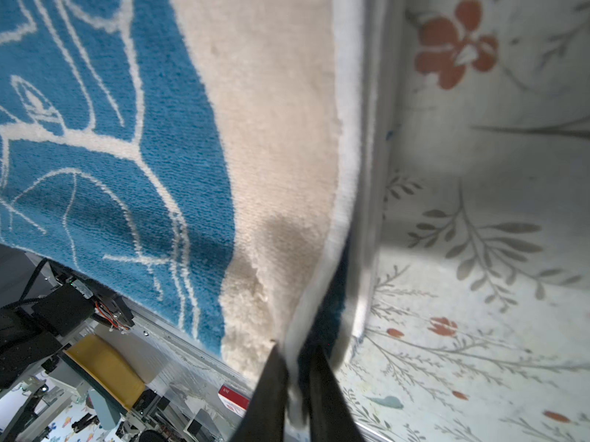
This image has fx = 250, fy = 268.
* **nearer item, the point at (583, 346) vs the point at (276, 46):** The point at (276, 46)
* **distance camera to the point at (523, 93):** 6 centimeters
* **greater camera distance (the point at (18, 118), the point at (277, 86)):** The point at (18, 118)
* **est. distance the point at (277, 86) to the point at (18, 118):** 16 centimeters
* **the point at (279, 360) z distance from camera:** 8 centimeters
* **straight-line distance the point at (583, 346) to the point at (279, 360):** 11 centimeters
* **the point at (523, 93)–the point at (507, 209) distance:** 3 centimeters
